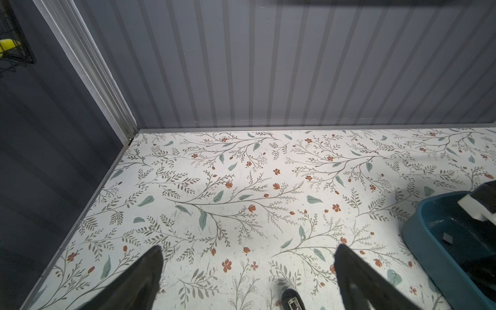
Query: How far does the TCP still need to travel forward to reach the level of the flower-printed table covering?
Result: Close to 21.7 centimeters.
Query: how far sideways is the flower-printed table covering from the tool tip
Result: Approximately 0.5 centimeters right.
